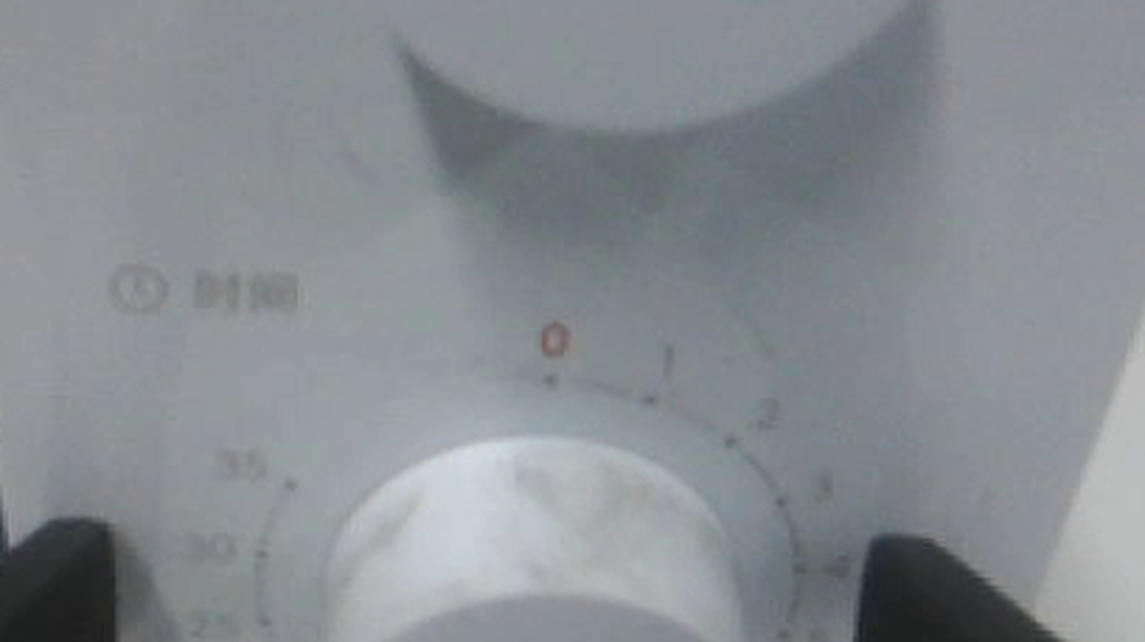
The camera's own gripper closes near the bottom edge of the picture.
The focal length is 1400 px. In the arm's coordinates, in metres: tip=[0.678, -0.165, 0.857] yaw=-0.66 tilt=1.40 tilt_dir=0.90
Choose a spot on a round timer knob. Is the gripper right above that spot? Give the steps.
Round timer knob: at (540, 618)
Where the gripper would land: (501, 620)
Offset right in the image ≈ 0.001 m
Offset up in the image ≈ -0.012 m
Image right, in the arm's axes = (cos(yaw), sin(yaw)) = (cos(-0.66), sin(-0.66)) = (0.790, -0.613)
Image up, in the arm's axes = (-sin(yaw), cos(yaw)) = (0.613, 0.790)
Move = offset right × image right + offset up × image up = 0.001 × (0.790, -0.613) + (-0.012) × (0.613, 0.790) = (-0.007, -0.010) m
Goal = tip + move = (0.678, -0.165) + (-0.007, -0.010) = (0.671, -0.175) m
Distance to move = √((-0.007)² + (-0.010)²) = 0.012 m
Lined up (within 0.02 m)? 0.012 < 0.02, so yes
